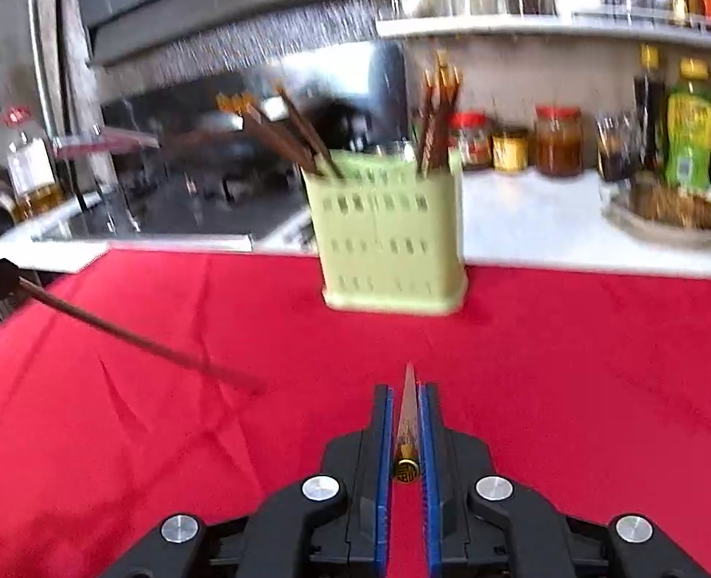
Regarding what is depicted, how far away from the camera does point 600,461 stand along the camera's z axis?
247mm

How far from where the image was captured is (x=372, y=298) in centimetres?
44.9

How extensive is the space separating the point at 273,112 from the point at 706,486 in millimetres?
943

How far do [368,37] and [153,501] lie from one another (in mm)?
869

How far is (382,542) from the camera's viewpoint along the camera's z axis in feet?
0.23

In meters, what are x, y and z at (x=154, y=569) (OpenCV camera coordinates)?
(-0.034, 0.046, 0.059)

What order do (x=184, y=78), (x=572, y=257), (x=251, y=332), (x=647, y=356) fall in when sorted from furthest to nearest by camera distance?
(x=184, y=78)
(x=572, y=257)
(x=251, y=332)
(x=647, y=356)

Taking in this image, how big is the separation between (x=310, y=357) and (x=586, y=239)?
38.0 cm

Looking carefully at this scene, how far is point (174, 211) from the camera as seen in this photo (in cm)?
82.7

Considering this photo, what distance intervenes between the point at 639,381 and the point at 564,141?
1.809ft

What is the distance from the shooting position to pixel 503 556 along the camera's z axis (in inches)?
2.61

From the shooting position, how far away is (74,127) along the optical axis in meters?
1.25

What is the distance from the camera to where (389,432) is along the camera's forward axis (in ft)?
0.33

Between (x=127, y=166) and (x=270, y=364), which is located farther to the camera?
(x=127, y=166)

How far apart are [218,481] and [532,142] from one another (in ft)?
2.54

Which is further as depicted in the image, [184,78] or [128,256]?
[184,78]

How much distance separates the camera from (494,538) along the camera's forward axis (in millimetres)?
70

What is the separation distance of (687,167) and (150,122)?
1291 millimetres

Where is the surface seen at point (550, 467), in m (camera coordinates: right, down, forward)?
(0.121, 0.114, 0.253)

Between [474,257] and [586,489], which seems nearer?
[586,489]

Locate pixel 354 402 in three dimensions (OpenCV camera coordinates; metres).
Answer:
(-0.001, 0.086, 0.338)

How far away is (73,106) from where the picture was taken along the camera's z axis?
1.20 metres

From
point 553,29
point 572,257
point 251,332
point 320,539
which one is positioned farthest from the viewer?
point 553,29
